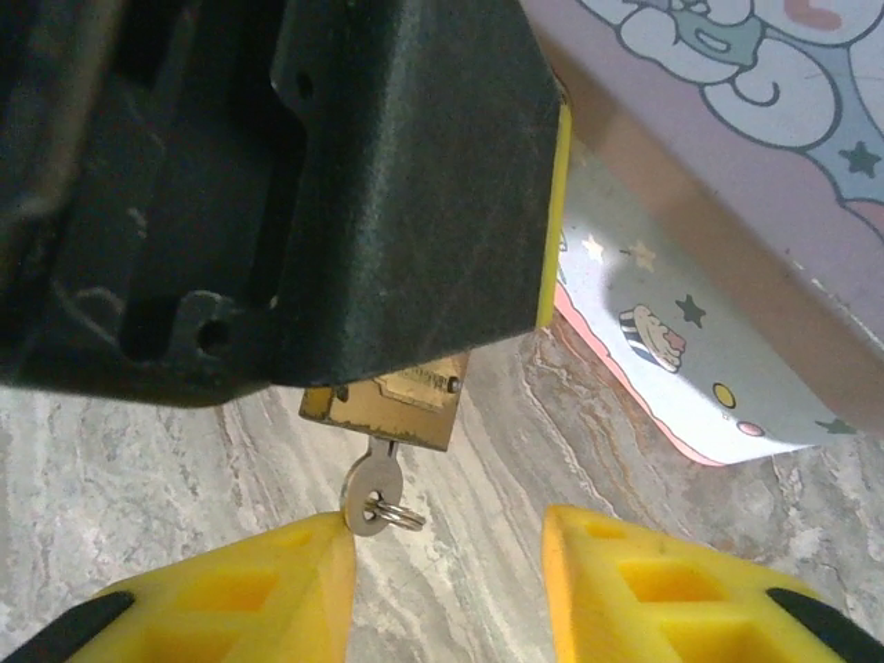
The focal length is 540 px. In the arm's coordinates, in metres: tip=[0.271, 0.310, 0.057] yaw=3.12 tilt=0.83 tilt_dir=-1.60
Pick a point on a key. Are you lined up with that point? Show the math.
Key: pixel (370, 495)
Where the gripper would land if lowered vertically: (448, 541)
Offset right in the picture ≈ -0.014 m
Offset up in the picture ≈ 0.008 m
Picture right, in the arm's axes = (cos(yaw), sin(yaw)) = (cos(3.12), sin(3.12)) = (-1.000, 0.022)
Picture up, in the arm's axes = (-sin(yaw), cos(yaw)) = (-0.022, -1.000)
Move = offset right · picture right + offset up · picture up = -0.014 · (-1.000, 0.022) + 0.008 · (-0.022, -1.000) = (0.014, -0.008) m
New position = tip + move = (0.271, 0.310) + (0.014, -0.008) = (0.285, 0.302) m
Length of the move = √(0.014² + (-0.008)²) = 0.016 m
Lined up (within 0.02 m)? 0.016 < 0.02, so yes
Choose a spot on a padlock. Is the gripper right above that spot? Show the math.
Padlock: pixel (392, 399)
Where the gripper would land if lowered vertically: (448, 541)
Offset right in the picture ≈ -0.009 m
Offset up in the picture ≈ 0.022 m
Picture right, in the arm's axes = (cos(yaw), sin(yaw)) = (cos(3.12), sin(3.12)) = (-1.000, 0.022)
Picture up, in the arm's axes = (-sin(yaw), cos(yaw)) = (-0.022, -1.000)
Move = offset right · picture right + offset up · picture up = -0.009 · (-1.000, 0.022) + 0.022 · (-0.022, -1.000) = (0.009, -0.022) m
New position = tip + move = (0.271, 0.310) + (0.009, -0.022) = (0.280, 0.288) m
Length of the move = √(0.009² + (-0.022)²) = 0.024 m
Lined up (within 0.02 m)? 0.024 ≥ 0.02, so no
